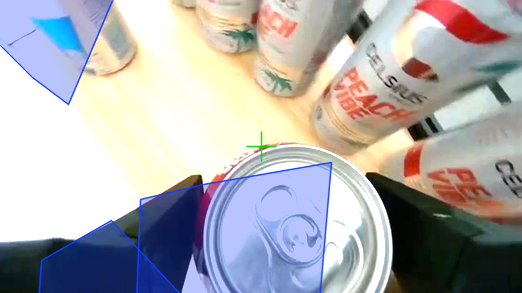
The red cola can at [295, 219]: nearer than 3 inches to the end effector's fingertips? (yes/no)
Yes.
